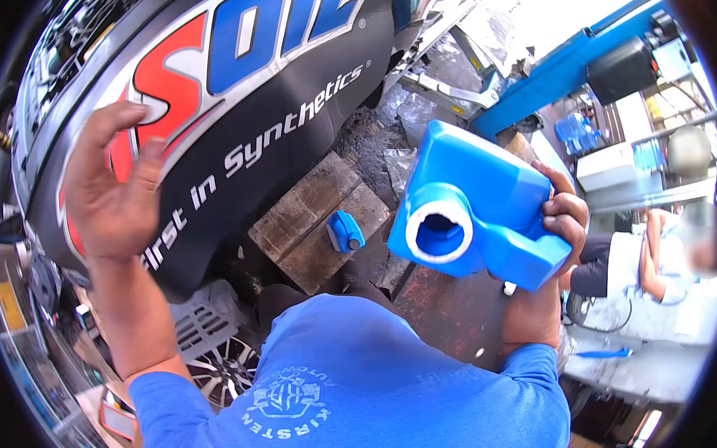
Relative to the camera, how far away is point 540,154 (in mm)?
1778

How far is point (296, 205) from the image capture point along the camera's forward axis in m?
1.036

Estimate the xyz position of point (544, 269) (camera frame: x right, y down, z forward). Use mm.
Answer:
(109, 27, 114)

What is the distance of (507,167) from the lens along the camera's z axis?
0.131 metres

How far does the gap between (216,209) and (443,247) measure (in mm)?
317

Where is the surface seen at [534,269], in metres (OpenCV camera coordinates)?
(0.102, 0.027, 0.115)

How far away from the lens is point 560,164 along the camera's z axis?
1849 millimetres

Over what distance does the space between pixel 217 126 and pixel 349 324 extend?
31.7 cm

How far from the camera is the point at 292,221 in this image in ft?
3.374

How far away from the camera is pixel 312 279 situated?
1.019 metres

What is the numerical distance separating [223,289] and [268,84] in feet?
3.484

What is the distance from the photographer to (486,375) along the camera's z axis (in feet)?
0.693

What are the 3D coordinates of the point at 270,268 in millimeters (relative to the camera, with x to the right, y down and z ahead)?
(-544, 279, 1457)

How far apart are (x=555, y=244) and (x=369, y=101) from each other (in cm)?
106.1

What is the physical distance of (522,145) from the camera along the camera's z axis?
1.735 m

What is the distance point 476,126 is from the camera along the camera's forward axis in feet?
4.914
